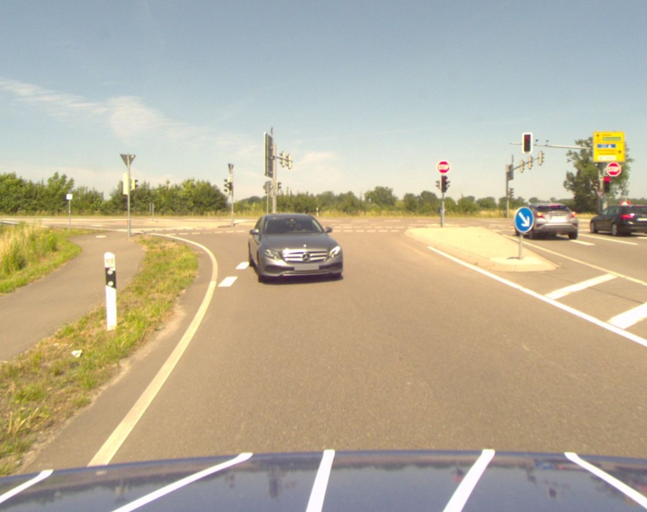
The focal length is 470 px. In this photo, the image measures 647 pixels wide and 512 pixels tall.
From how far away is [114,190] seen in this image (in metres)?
59.8

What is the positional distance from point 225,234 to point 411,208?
3429 centimetres

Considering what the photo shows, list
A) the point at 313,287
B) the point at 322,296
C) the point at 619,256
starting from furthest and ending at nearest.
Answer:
the point at 619,256 → the point at 313,287 → the point at 322,296

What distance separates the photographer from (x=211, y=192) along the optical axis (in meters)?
58.5

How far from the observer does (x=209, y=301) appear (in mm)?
9078

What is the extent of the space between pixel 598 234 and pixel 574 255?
10.1 meters

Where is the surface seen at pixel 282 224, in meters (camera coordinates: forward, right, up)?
(11.68, -1.02, 0.79)

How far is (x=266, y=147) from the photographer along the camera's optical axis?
32.6 m

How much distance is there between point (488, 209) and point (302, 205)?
22.2 m

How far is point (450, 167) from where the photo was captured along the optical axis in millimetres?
31245

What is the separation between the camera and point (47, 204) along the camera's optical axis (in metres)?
61.4

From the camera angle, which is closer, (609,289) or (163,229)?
(609,289)

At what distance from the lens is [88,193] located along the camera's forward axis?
6174cm

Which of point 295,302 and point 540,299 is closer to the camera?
point 540,299

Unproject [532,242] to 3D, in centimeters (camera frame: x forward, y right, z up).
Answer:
(1903, 853, 58)

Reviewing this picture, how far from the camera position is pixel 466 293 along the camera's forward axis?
8933 mm

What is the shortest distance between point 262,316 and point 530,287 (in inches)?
210

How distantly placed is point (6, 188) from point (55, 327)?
217ft

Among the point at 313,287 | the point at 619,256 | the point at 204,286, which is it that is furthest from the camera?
the point at 619,256

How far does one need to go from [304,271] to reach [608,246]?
12841 millimetres

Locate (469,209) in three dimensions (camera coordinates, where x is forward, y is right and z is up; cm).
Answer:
(5518, 1735, 555)

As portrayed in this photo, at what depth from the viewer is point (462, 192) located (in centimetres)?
5659

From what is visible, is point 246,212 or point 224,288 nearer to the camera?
point 224,288
